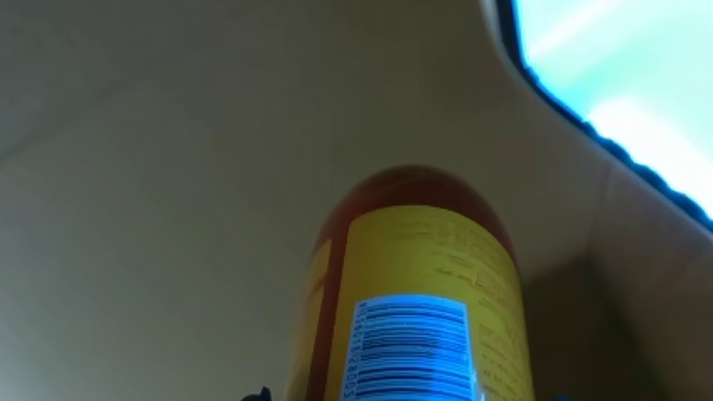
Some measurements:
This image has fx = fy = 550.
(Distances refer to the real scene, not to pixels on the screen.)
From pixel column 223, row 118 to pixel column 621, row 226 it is 37.7 cm.
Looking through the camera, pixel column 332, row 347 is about 8.8 cm away.
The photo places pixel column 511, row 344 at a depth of 9.1 cm.
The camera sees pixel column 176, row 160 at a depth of 42.1 cm.
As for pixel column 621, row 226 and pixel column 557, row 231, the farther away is pixel column 557, row 231.
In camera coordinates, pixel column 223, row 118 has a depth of 40.8 cm.
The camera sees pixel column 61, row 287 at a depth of 46.9 cm.
